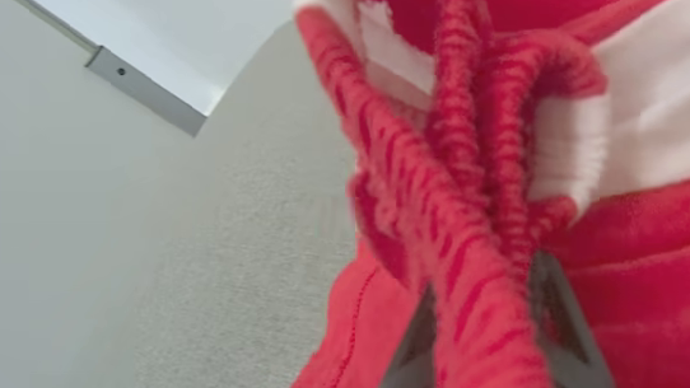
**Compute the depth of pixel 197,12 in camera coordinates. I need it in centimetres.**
Roughly 93.8 centimetres.

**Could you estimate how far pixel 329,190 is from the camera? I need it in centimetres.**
It's 34.4 centimetres away.

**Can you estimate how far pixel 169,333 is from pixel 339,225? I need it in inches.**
5.8 inches

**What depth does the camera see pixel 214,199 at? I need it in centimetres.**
Estimated at 48.3 centimetres.

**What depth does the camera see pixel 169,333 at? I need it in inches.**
Around 15.7 inches.

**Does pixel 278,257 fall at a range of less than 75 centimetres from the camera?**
Yep

